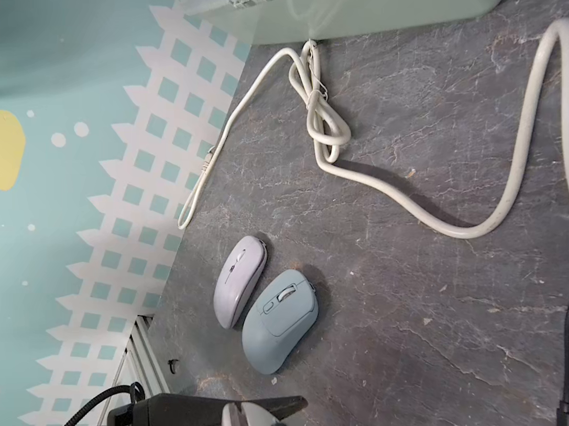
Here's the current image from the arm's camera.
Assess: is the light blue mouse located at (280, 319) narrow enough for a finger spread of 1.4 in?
no

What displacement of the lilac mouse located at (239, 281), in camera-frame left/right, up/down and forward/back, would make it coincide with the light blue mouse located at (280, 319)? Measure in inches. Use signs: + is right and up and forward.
(+1.7, -1.1, -3.2)

